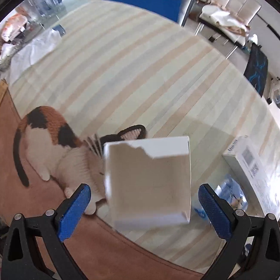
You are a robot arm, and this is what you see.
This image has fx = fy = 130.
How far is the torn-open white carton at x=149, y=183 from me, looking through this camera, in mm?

180 millimeters

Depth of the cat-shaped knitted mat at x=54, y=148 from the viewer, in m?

0.181 meters

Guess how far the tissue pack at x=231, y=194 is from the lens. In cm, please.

16.9 centimeters

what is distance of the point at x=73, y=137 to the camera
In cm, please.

18.4 centimeters

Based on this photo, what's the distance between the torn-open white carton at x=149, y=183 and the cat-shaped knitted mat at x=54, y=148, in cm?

15.9 centimeters

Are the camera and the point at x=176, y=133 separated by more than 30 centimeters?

no

